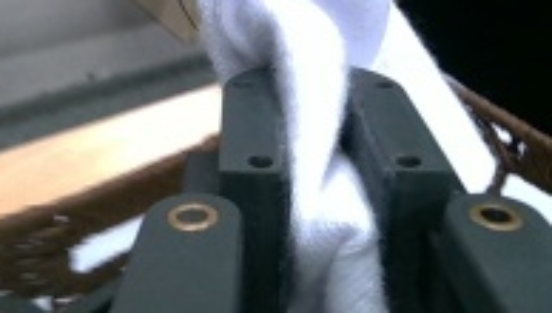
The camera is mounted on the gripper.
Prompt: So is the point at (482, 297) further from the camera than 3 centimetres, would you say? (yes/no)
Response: yes

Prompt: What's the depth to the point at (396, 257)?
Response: 8.8 centimetres

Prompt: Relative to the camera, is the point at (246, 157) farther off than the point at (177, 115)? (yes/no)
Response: no

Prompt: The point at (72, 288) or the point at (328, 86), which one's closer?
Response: the point at (328, 86)

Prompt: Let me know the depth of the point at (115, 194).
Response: 27.9 centimetres

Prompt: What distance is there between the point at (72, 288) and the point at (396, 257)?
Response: 23.6 centimetres

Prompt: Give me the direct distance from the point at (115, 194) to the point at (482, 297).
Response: 23.1 centimetres

